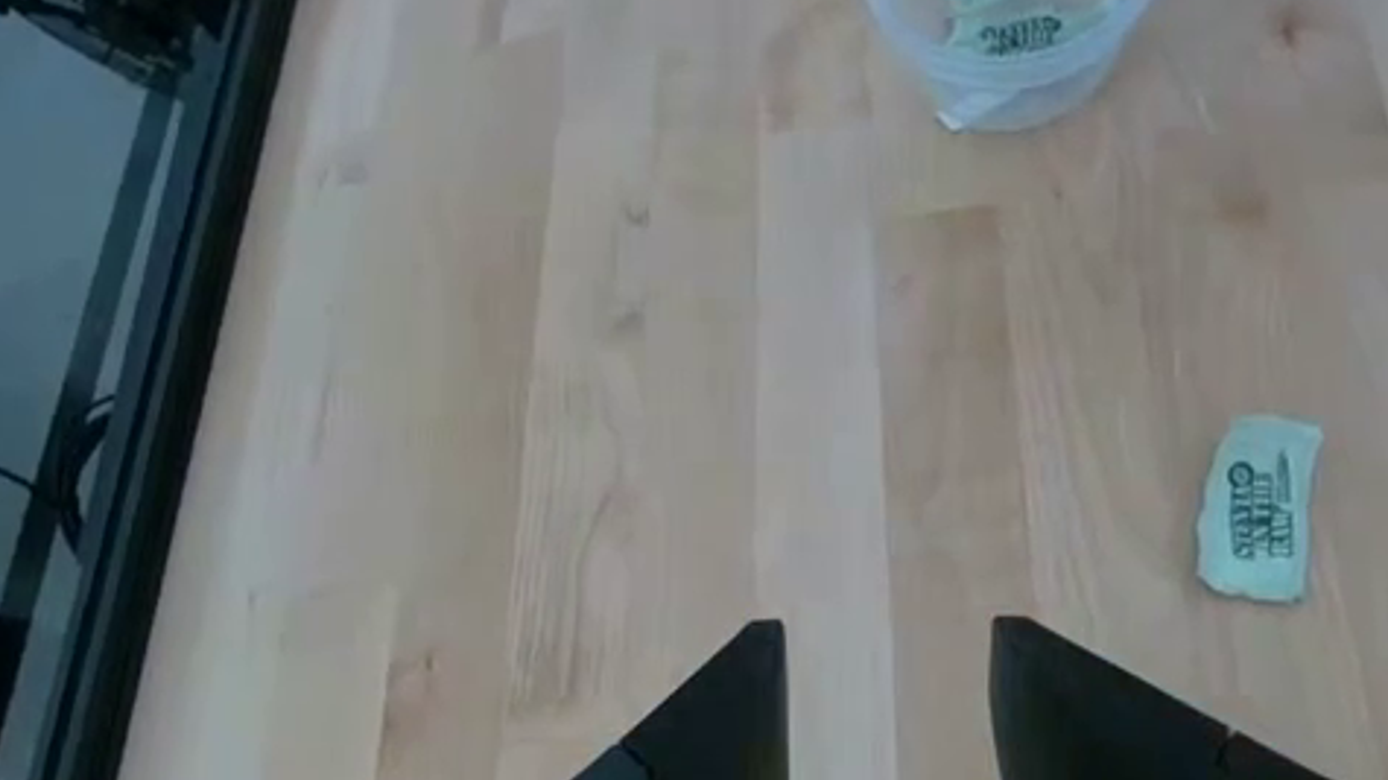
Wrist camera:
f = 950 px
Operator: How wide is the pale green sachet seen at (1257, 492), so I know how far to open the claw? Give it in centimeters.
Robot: 3.0
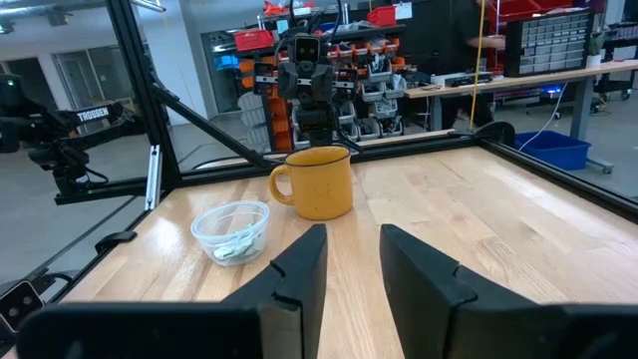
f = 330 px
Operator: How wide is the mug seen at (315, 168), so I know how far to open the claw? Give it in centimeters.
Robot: 13.8
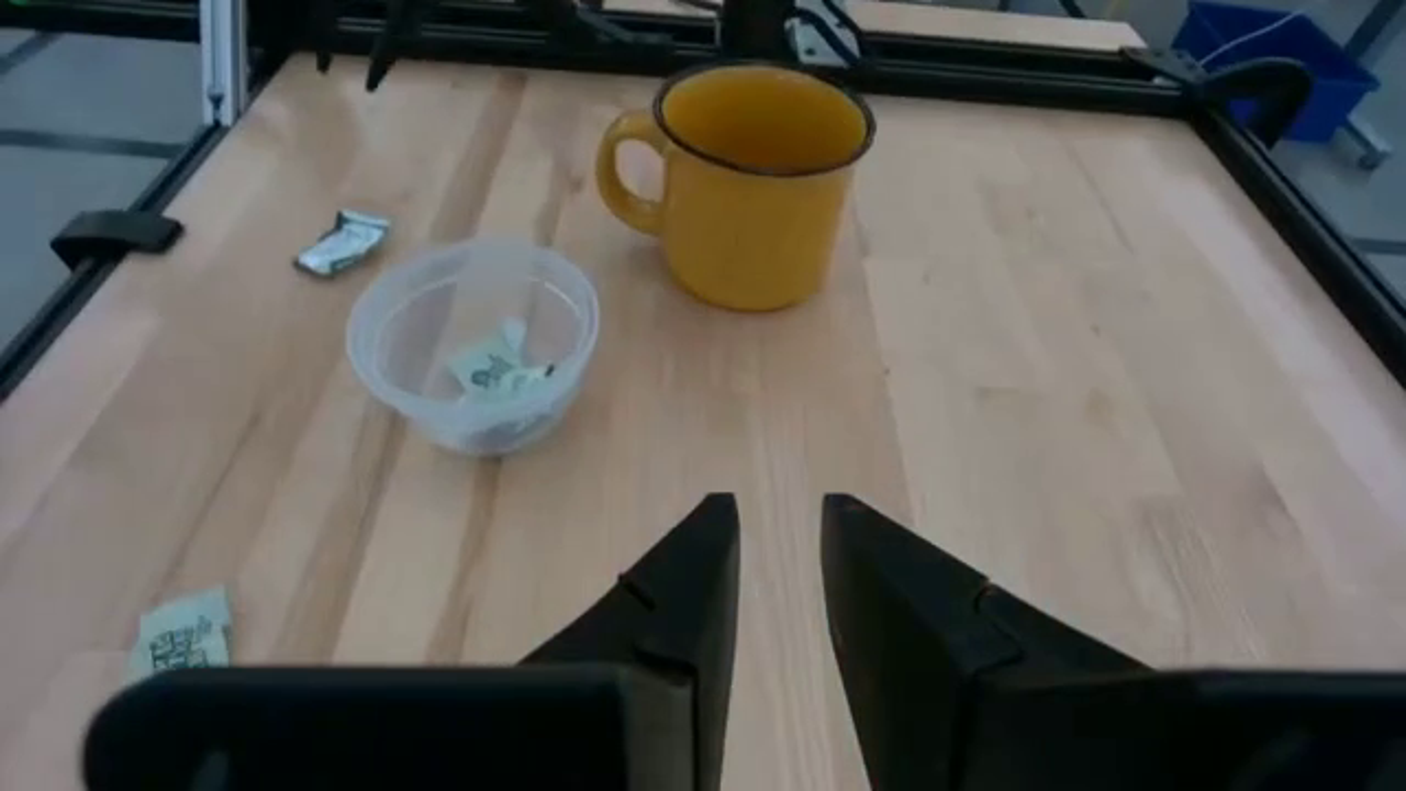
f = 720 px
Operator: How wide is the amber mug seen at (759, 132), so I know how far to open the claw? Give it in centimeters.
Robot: 13.2
